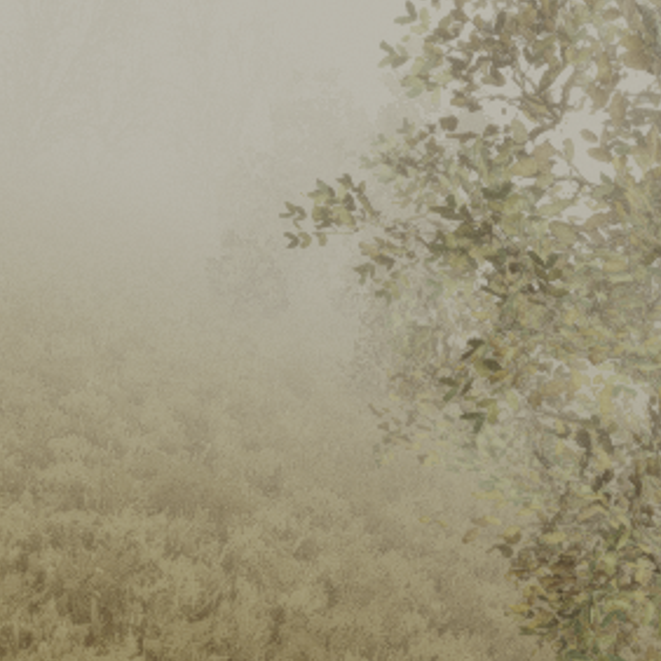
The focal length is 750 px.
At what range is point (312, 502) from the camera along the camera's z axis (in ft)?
28.1

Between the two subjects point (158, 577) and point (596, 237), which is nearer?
point (596, 237)

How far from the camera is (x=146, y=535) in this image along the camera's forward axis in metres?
6.21

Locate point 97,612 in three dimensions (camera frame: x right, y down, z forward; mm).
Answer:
(-1840, 2231, 5546)

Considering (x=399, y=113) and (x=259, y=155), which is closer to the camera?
(x=399, y=113)

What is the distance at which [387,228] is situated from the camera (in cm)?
620

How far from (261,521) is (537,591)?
3746 millimetres

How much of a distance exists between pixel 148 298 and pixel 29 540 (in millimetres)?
11153

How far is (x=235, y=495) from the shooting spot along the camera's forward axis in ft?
24.8

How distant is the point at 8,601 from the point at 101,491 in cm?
214

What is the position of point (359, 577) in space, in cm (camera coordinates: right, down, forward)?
(25, 232, 695)

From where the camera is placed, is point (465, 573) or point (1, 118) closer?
point (465, 573)

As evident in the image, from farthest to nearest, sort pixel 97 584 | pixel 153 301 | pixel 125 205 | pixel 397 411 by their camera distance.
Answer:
pixel 125 205 → pixel 153 301 → pixel 397 411 → pixel 97 584

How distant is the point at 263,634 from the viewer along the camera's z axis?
19.6 feet

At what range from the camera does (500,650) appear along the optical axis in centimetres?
735

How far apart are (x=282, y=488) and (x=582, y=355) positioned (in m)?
3.81

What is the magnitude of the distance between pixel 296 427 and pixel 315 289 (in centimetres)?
1653

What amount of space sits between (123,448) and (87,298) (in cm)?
604

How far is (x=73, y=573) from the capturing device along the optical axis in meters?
5.63

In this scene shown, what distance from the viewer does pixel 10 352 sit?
9882mm

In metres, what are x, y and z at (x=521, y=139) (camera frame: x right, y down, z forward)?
(1.22, -1.24, 5.36)

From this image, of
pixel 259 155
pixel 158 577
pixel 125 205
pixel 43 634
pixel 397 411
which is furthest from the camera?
pixel 125 205

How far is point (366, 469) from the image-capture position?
34.5 ft
